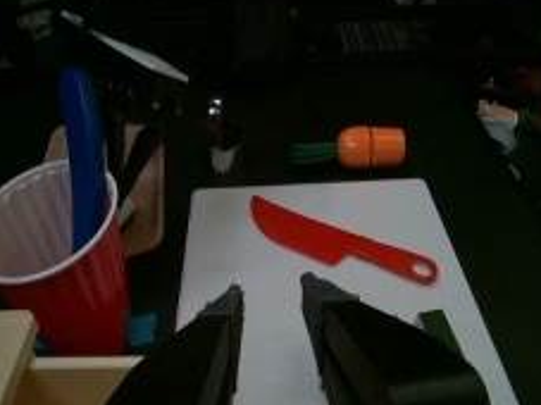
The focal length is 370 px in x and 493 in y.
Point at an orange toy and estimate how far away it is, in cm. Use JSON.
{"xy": [370, 146], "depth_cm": 39.3}
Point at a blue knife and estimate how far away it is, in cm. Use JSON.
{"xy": [79, 156], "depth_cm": 25.1}
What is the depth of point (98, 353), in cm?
26.9
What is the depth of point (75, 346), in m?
0.254
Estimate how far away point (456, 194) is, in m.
0.385
